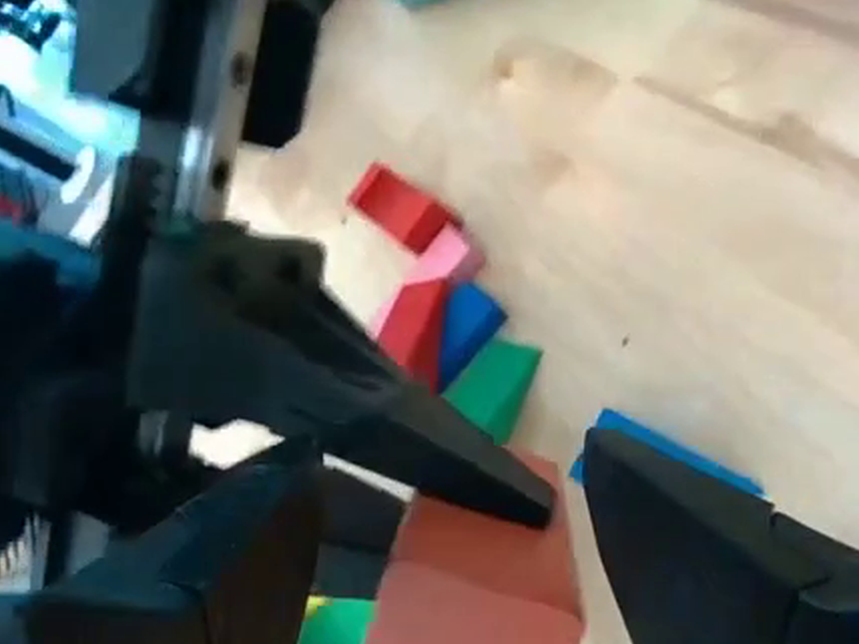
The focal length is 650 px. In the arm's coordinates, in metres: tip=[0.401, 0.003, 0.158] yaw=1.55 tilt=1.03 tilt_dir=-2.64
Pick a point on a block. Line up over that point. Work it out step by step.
Block: at (480, 602)
Going straight down, the gripper lands at: (475, 466)
Error right in the image ≈ 0.004 m
Error up in the image ≈ -0.024 m
Image right, in the arm's axes = (cos(yaw), sin(yaw)) = (cos(1.55), sin(1.55)) = (0.021, 1.000)
Image up, in the arm's axes = (-sin(yaw), cos(yaw)) = (-1.000, 0.021)
Move = error right * image right + error up * image up = 0.004 * (0.021, 1.000) + (-0.024) * (-1.000, 0.021) = (0.024, 0.003) m
New position = tip + move = (0.401, 0.003) + (0.024, 0.003) = (0.425, 0.006) m
Length of the move = sqrt(0.024^2 + 0.003^2) = 0.024 m
Lined up to begin with (within 0.02 m)? 0.024 >= 0.02, so no
